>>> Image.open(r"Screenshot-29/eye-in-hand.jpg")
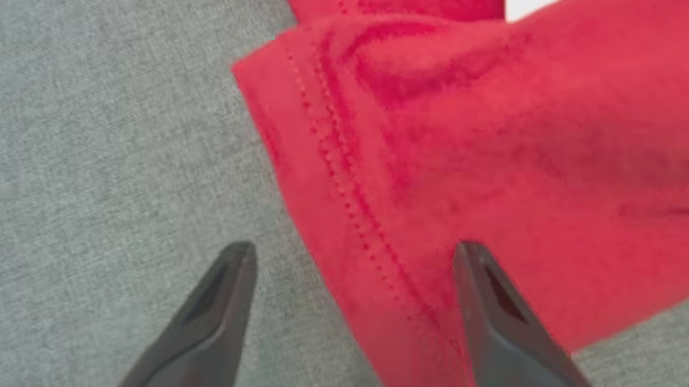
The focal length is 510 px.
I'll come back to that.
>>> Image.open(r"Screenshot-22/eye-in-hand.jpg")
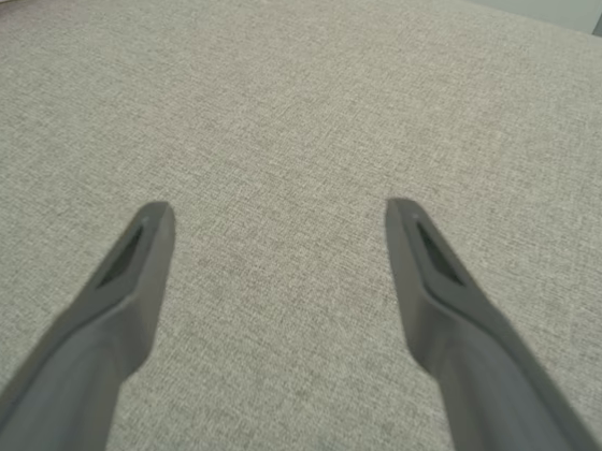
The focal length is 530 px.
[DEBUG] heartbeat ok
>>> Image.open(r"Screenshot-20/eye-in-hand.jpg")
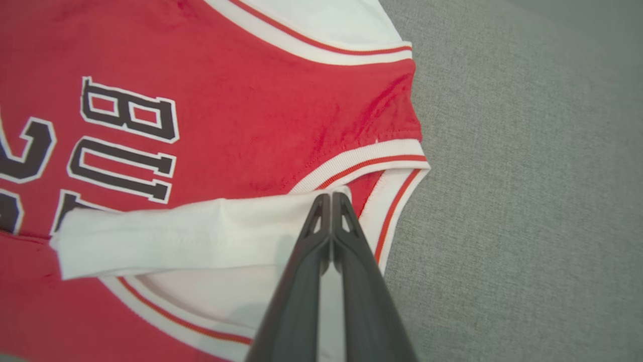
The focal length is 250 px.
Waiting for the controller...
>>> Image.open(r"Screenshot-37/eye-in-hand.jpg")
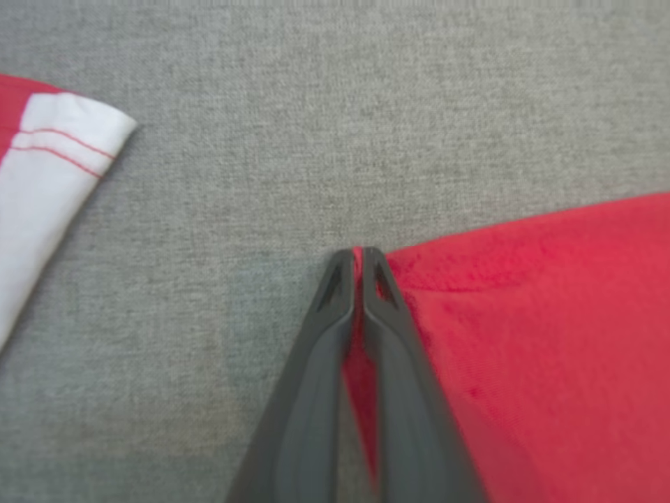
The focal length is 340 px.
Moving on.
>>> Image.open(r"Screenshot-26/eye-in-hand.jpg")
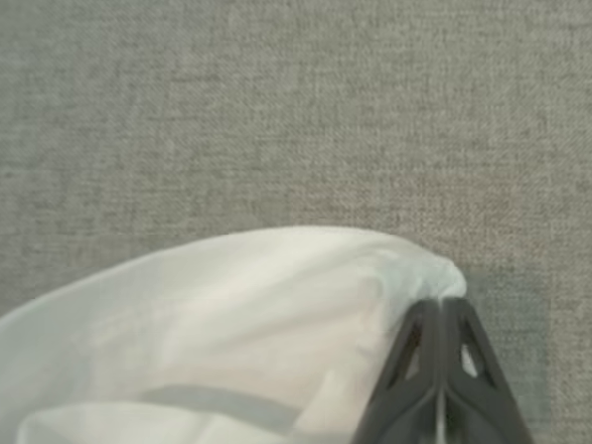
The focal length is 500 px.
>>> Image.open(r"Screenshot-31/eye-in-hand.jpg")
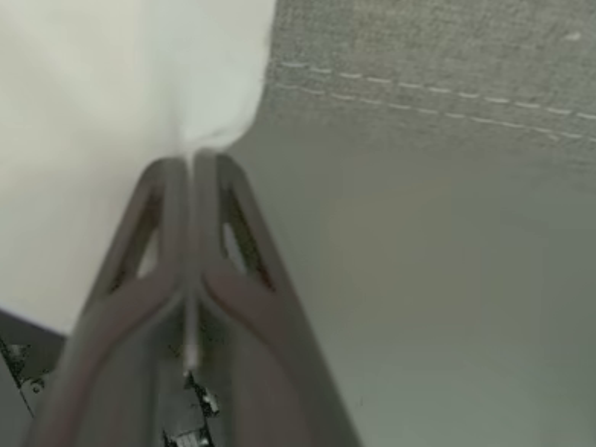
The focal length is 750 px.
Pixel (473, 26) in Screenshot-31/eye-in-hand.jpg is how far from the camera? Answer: Roughly 148 millimetres.
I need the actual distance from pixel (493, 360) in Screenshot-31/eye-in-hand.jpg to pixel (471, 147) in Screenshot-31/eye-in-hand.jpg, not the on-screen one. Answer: Roughly 68 millimetres.
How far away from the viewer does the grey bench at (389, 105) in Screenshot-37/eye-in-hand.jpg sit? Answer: Roughly 94 millimetres.
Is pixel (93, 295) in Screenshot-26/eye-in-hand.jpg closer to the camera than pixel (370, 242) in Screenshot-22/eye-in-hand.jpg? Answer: Yes.
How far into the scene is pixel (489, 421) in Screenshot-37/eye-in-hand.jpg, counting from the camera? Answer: Roughly 91 millimetres.
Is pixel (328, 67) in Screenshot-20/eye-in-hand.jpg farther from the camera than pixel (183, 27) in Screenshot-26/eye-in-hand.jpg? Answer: Yes.
